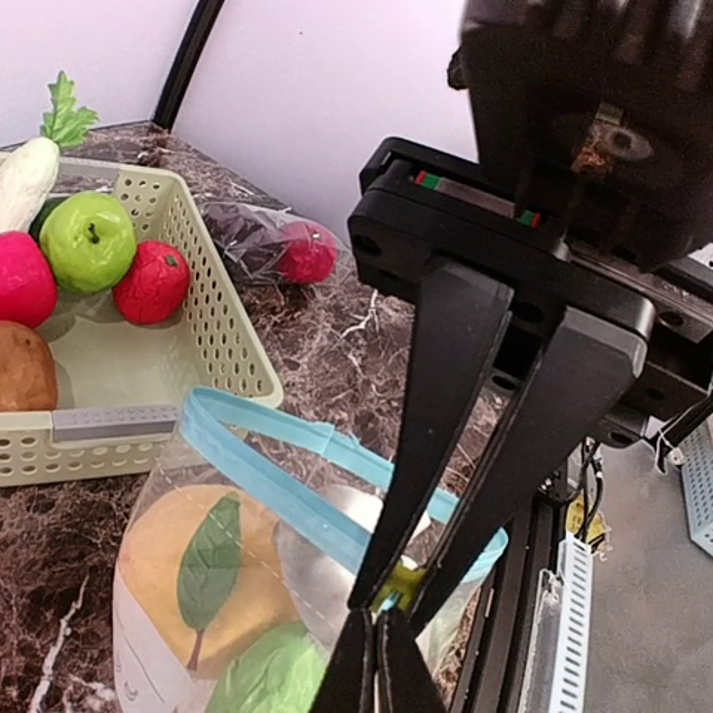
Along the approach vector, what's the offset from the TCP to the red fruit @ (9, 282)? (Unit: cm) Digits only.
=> 21.6
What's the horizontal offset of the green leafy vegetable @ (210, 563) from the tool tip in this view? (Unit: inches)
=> 2.0 to the left
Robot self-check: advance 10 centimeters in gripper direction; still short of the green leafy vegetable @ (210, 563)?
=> No.
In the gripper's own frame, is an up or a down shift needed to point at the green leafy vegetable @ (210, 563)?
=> down
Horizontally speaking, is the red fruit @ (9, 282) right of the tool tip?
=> No.
